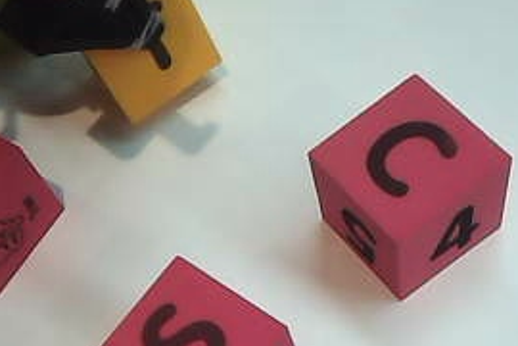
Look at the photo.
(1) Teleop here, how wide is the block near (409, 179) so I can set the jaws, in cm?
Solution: Somewhere near 6.7 centimetres.
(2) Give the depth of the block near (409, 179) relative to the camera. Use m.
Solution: 0.305 metres or so.
